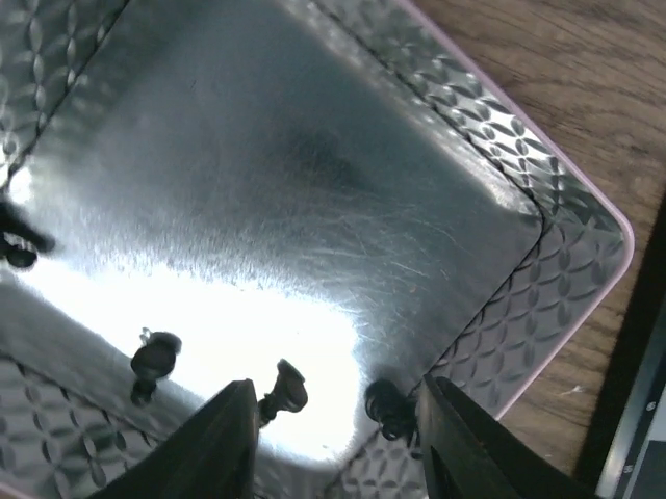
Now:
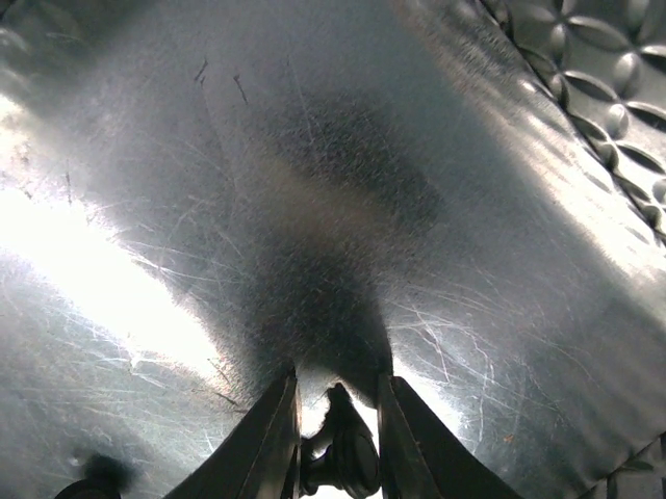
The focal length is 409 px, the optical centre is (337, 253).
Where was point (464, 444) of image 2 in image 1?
[384, 296]
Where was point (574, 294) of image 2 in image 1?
[433, 189]
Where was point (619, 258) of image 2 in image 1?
[455, 164]
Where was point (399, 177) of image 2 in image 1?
[314, 130]
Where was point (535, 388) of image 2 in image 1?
[422, 253]
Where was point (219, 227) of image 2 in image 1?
[213, 172]
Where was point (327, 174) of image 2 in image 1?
[272, 133]
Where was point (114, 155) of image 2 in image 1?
[149, 137]
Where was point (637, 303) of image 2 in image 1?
[473, 191]
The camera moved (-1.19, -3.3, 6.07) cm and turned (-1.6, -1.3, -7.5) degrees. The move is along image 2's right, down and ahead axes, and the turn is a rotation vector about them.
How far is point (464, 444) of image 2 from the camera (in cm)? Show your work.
In image 1: (384, 296)
Lens distortion: small
With the camera's turn undone = (384, 296) rotated by (1.6, 1.3, 7.5) degrees = (388, 291)
Disparity in y = 291 − 444 = -153 px
Pixels from centre = 291 − 253 = 38 px
Depth = (focal length × move down − pixels from centre × move ahead) / disparity = (409 × (-3.3) − 38 × 6.07) / (-153) = (-1349.7 − 230.66) / (-153) = -1580.36 / (-153) = 10.3 cm
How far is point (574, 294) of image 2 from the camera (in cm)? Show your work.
In image 1: (433, 189)
Lens distortion: small
With the camera's turn undone = (433, 189) rotated by (1.6, 1.3, 7.5) degrees = (452, 191)
Disparity in x = 452 − 574 = -122 px
Pixels from centre = 452 − 337 = 115 px
Depth = (focal length × move right − pixels from centre × move ahead) / disparity = (409 × (-1.19) − 115 × 6.07) / (-122) = (-486.71 − 698.05) / (-122) = -1184.76 / (-122) = 9.7 cm
